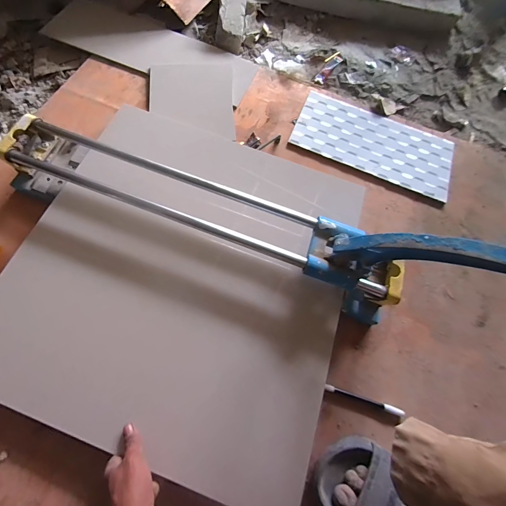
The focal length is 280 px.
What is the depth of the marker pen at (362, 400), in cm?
49.3
